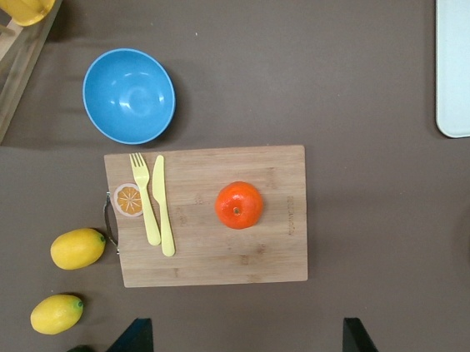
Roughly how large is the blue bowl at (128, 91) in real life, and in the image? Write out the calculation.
Physical size: about 13.3 cm
Opposite edges: (97, 127), (159, 65)
Size in the image = sqrt((159 - 97)^2 + (127 - 65)^2) = 88 px
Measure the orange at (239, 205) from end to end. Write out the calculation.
Physical size: about 7.2 cm
Opposite edges: (239, 181), (239, 228)
Size in the image = 228 - 181 = 47 px
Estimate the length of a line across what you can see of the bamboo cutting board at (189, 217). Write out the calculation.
Physical size: about 32.2 cm
Opposite edges: (117, 220), (306, 213)
Size in the image = sqrt((306 - 117)^2 + (220 - 213)^2) = 189 px
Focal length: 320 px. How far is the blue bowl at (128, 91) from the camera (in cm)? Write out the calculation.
Distance = focal length * physical size / size in the image = 320 * 13.3 / 88 = 48.4 cm
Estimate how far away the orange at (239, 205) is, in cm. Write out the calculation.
Distance = focal length * physical size / size in the image = 320 * 7.2 / 47 = 49.0 cm
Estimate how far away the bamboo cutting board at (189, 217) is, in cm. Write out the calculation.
Distance = focal length * physical size / size in the image = 320 * 32.2 / 189 = 54.5 cm
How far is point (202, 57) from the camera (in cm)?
50.9
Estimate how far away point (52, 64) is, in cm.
51.2
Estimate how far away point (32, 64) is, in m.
0.506
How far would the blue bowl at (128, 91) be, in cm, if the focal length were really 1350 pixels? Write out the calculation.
Distance = focal length * physical size / size in the image = 1350 * 13.3 / 88 = 204.0 cm
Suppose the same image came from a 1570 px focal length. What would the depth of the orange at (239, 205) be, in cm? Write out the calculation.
Distance = focal length * physical size / size in the image = 1570 * 7.2 / 47 = 240.5 cm
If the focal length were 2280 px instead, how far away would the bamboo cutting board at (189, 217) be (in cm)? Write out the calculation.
Distance = focal length * physical size / size in the image = 2280 * 32.2 / 189 = 388.4 cm
